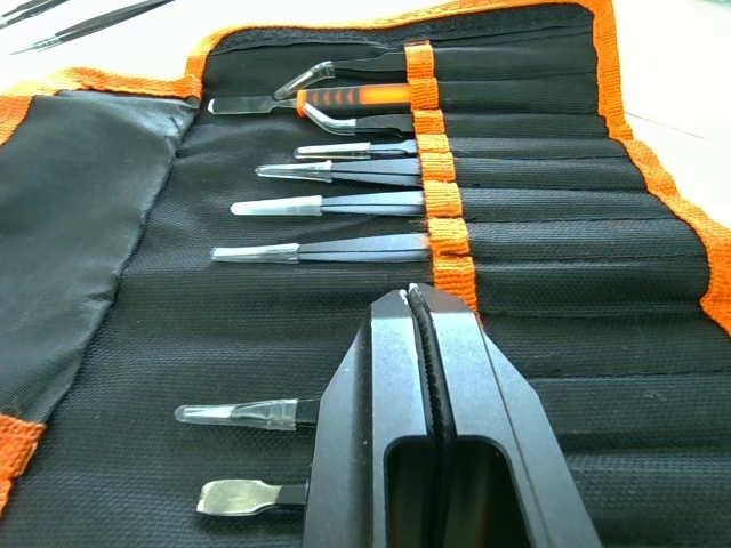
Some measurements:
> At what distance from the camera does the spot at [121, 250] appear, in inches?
Somewhere near 5.0 inches.
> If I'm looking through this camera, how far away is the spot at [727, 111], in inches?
It's about 6.4 inches away.
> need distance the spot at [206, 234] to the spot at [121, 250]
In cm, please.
~2.3 centimetres
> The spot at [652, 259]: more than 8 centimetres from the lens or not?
yep
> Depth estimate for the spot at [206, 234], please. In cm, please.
Close to 13.2 centimetres.
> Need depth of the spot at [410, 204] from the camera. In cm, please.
I'd say 13.2 centimetres.
